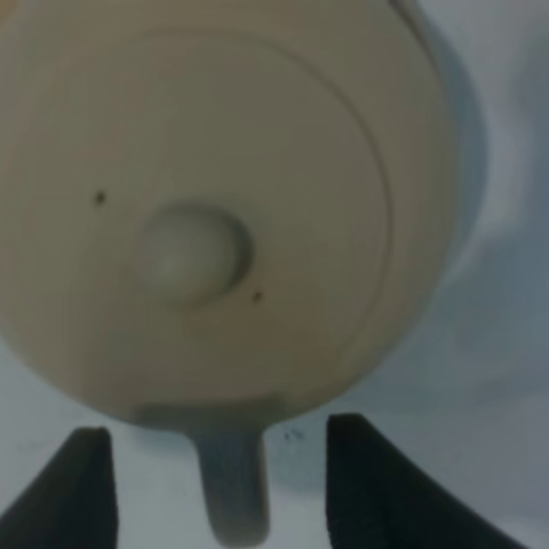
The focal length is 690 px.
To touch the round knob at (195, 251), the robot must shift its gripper 0.002m to the left, 0.032m up and 0.017m forward.
